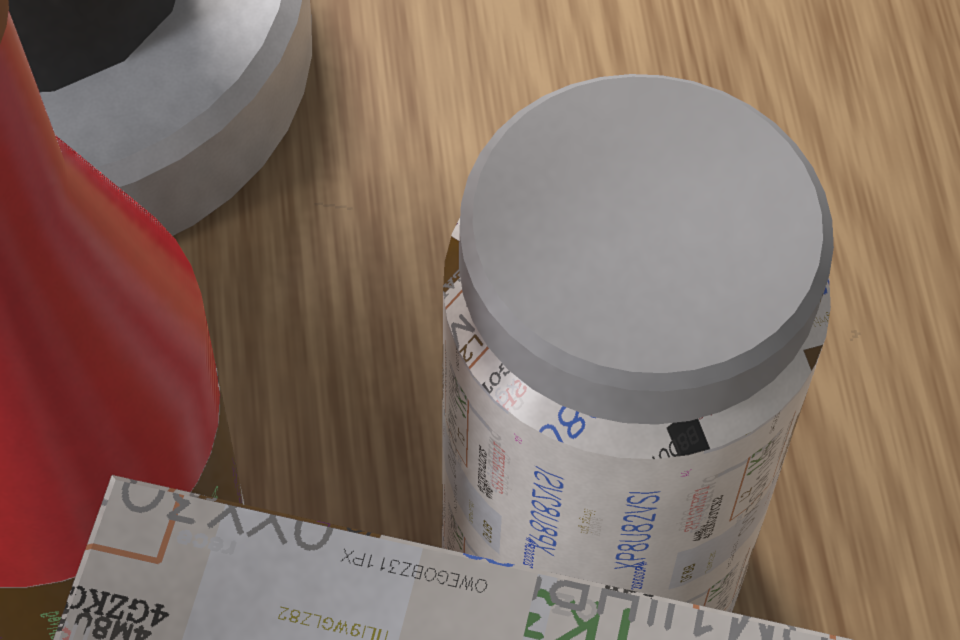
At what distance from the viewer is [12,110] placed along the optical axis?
24.1 cm

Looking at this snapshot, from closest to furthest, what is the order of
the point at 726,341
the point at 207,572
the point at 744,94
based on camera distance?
1. the point at 207,572
2. the point at 726,341
3. the point at 744,94

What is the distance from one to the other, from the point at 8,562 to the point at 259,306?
0.171 meters

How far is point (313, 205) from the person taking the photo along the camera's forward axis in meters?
0.476

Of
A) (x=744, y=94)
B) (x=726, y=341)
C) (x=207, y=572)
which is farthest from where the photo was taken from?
(x=744, y=94)

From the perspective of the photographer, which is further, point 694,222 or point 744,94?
point 744,94

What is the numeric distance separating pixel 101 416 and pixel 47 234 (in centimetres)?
3.1

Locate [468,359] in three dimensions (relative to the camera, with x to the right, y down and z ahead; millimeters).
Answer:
(-2, 6, 325)

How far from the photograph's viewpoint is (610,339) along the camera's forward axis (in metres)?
0.305

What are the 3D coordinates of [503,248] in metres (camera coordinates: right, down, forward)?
(0.004, -0.011, 0.312)

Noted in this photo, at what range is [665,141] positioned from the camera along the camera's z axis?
12.70 inches

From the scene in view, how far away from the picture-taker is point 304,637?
0.221 meters

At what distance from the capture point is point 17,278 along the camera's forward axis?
260 mm

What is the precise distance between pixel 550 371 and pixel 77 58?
0.592 feet

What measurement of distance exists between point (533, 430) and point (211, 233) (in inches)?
6.75

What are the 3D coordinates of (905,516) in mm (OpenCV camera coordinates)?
(92, 43, 439)

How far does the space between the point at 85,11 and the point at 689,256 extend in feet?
0.578

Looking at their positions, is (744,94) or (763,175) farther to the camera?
(744,94)

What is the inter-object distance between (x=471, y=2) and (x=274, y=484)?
13.9 cm

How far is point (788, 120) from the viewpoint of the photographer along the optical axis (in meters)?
0.490

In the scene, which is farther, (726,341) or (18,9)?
(18,9)

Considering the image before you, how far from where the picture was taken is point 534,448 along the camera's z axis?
0.325 meters

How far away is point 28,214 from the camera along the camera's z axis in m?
0.255
